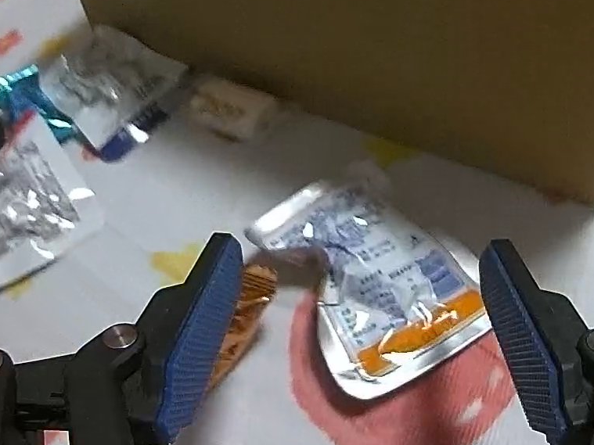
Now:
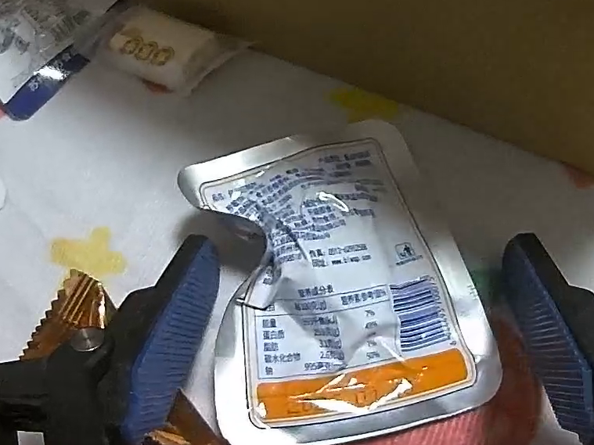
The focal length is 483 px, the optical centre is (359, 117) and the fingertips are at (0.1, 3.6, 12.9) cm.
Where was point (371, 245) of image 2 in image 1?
[392, 238]
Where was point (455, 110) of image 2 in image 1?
[456, 153]
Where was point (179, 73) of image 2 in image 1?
[251, 127]
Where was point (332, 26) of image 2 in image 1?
[367, 94]
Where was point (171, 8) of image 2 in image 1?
[234, 76]
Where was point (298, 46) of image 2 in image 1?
[341, 108]
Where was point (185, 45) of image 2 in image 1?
[253, 107]
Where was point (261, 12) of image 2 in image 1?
[304, 80]
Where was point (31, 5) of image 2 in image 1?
[113, 68]
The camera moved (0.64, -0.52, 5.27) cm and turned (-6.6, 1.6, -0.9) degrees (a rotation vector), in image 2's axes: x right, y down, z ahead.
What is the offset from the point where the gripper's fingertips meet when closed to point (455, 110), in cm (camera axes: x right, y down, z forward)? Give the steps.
In image 1: (456, 153)
Lens distortion: too large to triangulate
Depth ≈ 14.1 cm
Right of the camera = (x − centre x) × depth / focal length = (455 − 359) × 14.1 / 483 = 2.8 cm
Down from the camera = (y − centre y) × depth / focal length = (110 − 117) × 14.1 / 483 = -0.2 cm
From the fingertips = (right, down, depth) − fingertips = (2.8, -0.2, 14.1) − (0.1, 3.6, 12.9) = (2.7, -3.8, 1.2) cm
Between the fingers? no
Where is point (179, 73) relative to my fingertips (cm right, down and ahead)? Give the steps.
In image 1: (251, 127)
Lens distortion: too large to triangulate
Depth ≈ 14.6 cm
Right of the camera ≈ -5.7 cm
Down from the camera ≈ -1.4 cm
From the fingertips = (right, down, depth) − fingertips = (-5.7, -1.4, 14.6) − (0.1, 3.6, 12.9) = (-5.8, -5.0, 1.7) cm
Between the fingers? no
